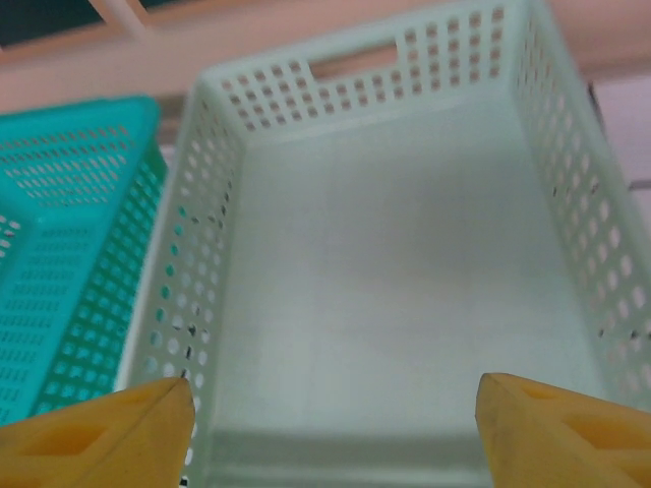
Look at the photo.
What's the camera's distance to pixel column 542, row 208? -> ~266 millimeters
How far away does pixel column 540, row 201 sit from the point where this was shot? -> ~269 millimeters
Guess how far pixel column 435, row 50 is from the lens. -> ~297 millimeters
